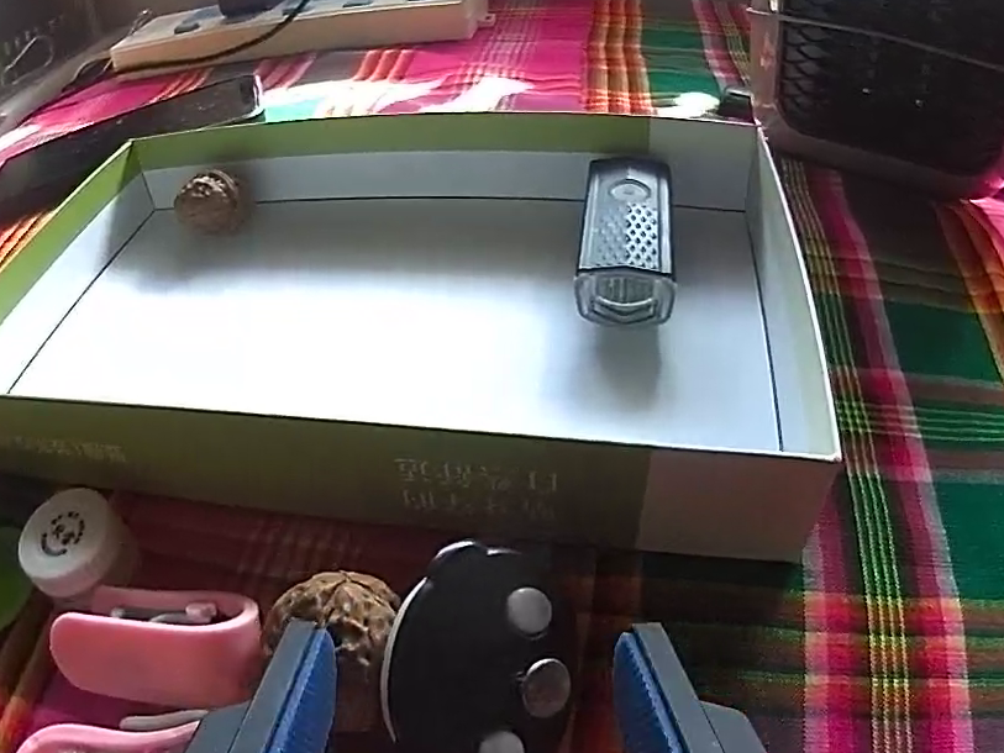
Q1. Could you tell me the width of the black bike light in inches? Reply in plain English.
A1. Close to 1.0 inches.

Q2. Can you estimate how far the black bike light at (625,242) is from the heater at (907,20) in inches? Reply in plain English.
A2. Straight line: 5.9 inches.

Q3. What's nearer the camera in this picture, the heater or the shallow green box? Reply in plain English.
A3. The shallow green box.

